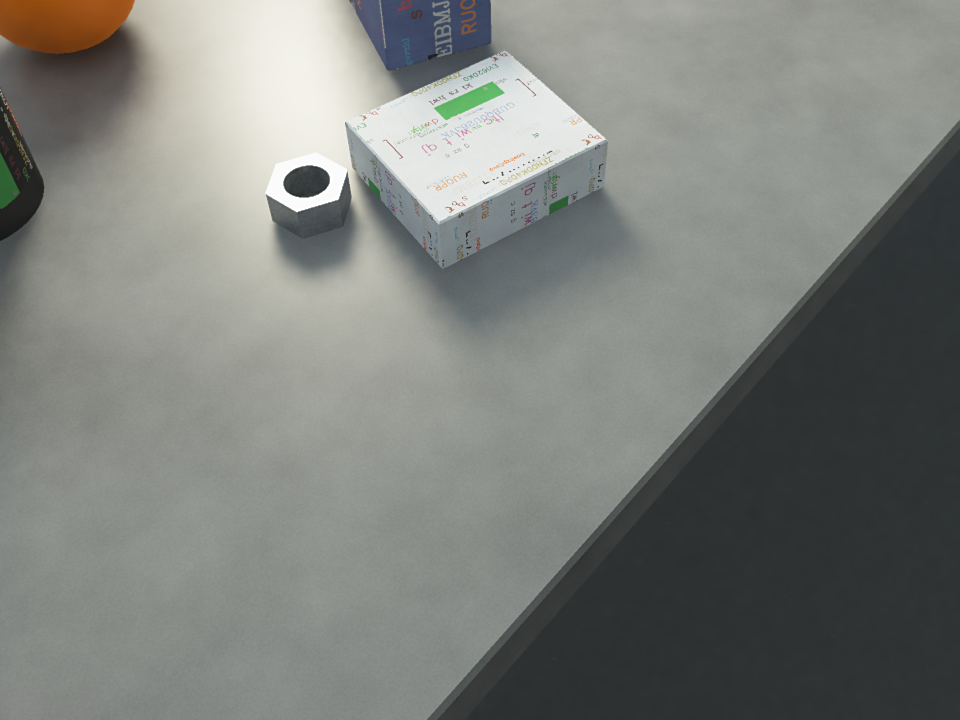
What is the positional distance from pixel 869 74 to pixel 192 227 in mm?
331

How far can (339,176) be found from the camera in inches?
18.70

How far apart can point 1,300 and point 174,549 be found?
0.150m

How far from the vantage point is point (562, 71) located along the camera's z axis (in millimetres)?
541

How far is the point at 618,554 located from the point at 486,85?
86.5 cm

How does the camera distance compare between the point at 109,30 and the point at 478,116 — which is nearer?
the point at 478,116

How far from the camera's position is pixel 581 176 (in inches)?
18.70

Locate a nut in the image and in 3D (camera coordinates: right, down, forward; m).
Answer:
(305,182), at (-0.078, -0.079, 0.488)

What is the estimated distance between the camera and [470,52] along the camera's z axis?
0.552 m

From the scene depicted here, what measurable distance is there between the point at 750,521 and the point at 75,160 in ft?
3.189

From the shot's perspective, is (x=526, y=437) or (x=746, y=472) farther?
(x=746, y=472)

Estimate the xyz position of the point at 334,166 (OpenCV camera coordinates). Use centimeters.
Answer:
(-6.4, -8.5, 47.9)

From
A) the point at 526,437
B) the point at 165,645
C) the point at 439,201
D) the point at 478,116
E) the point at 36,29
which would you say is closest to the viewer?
the point at 165,645

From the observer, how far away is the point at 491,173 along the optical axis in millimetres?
457

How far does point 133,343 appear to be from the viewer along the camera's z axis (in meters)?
0.443

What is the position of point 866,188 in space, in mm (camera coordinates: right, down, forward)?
(172, -76, 486)

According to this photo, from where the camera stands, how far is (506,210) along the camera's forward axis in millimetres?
460

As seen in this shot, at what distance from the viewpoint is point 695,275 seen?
457 mm
